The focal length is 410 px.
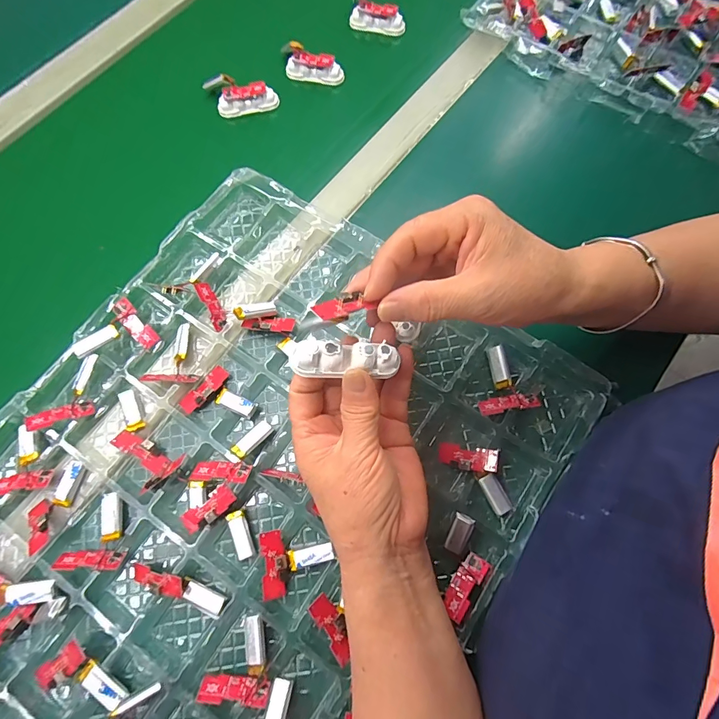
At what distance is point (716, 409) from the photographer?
23.1 centimetres

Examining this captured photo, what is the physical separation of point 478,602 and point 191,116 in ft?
2.892

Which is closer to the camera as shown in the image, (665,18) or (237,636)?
(237,636)

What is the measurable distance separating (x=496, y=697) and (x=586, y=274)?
0.241 metres

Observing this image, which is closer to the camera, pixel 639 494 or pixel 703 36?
pixel 639 494

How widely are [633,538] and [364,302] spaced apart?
0.186 meters

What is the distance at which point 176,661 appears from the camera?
27.6 centimetres

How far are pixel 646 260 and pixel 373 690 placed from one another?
0.292 meters

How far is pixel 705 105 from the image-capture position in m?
0.401

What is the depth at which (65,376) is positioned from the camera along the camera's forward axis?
1.083 ft

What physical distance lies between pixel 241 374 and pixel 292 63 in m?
0.337

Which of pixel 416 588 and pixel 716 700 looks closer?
pixel 716 700

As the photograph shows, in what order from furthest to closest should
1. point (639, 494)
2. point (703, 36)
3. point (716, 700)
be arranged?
1. point (703, 36)
2. point (639, 494)
3. point (716, 700)

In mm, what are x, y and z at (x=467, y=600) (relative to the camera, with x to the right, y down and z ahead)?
(73, 163, 275)

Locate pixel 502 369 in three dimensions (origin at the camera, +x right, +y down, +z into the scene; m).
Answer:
(0.113, 0.008, 0.321)

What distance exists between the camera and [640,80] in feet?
1.353

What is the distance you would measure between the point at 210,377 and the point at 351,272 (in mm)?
149

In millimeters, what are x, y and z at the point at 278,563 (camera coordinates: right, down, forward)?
(-56, 143, 284)

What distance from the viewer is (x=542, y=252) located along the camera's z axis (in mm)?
222

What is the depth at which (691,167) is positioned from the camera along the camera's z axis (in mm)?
399

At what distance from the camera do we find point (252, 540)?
0.972 feet

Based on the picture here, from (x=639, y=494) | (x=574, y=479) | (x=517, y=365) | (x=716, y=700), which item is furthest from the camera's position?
(x=517, y=365)

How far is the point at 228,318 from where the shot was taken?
1.126 feet
